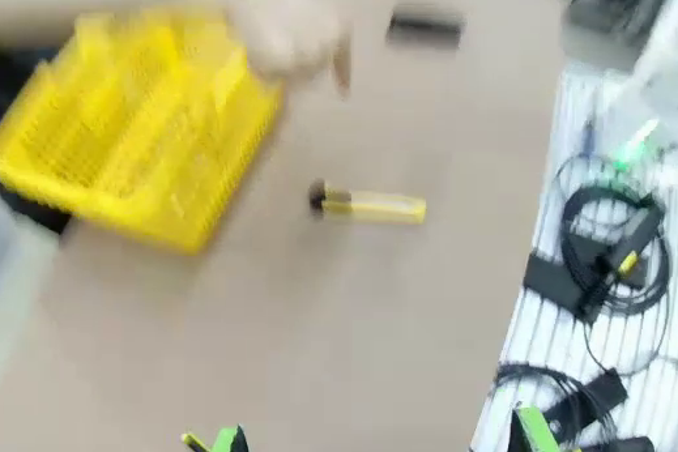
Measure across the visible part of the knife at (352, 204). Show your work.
Actual span ≈ 14.4 cm
Edges: (309, 197), (425, 216)
Span in the image = √((425 − 309)² + (216 − 197)²) = 118 px
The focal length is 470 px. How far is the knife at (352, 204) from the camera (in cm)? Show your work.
Depth = focal length × actual span ÷ span in the image = 470 × 14.4 ÷ 118 = 57.4 cm
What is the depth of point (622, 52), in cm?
172.1
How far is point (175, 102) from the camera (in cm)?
64.9
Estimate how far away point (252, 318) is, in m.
0.539
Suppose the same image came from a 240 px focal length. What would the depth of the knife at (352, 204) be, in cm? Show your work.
Depth = focal length × actual span ÷ span in the image = 240 × 14.4 ÷ 118 = 29.3 cm
